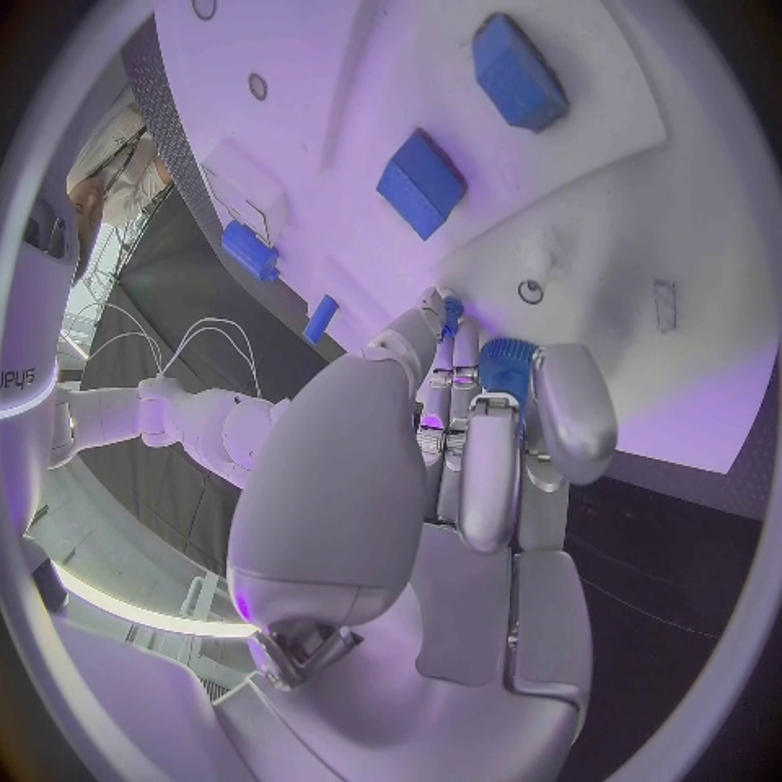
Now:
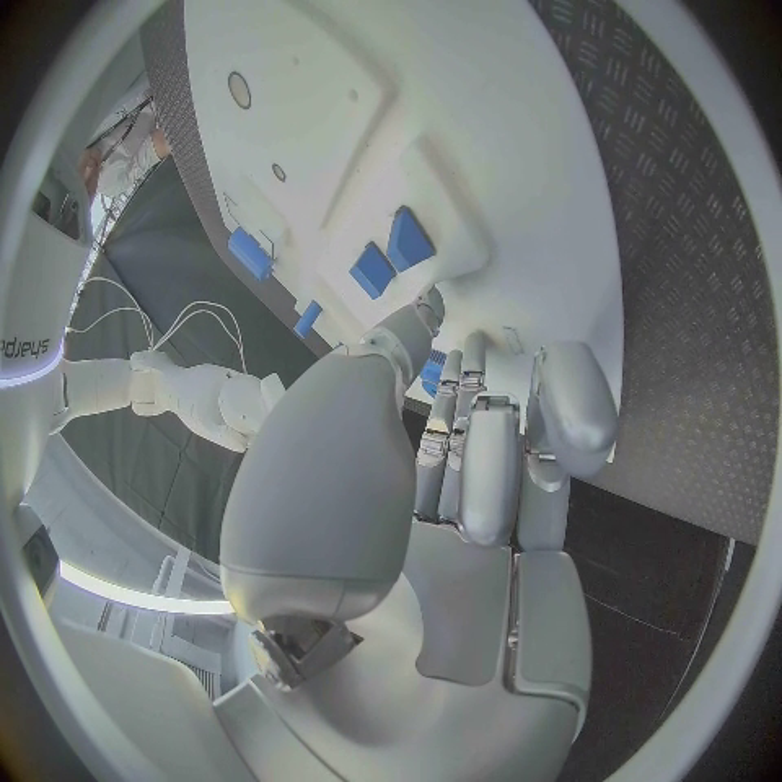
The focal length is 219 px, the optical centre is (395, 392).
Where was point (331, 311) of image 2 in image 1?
[351, 306]
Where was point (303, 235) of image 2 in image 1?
[304, 195]
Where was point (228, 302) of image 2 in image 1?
[245, 322]
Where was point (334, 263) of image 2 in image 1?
[350, 225]
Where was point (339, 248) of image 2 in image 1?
[356, 194]
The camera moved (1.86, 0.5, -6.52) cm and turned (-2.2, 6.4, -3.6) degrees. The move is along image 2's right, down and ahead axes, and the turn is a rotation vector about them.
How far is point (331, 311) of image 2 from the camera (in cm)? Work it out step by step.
Same point in image 1: (351, 306)
Lens distortion: too large to triangulate
Depth: about 23.1 cm
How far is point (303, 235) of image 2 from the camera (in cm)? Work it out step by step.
Same point in image 1: (304, 195)
Lens distortion: too large to triangulate
Depth: about 16.1 cm
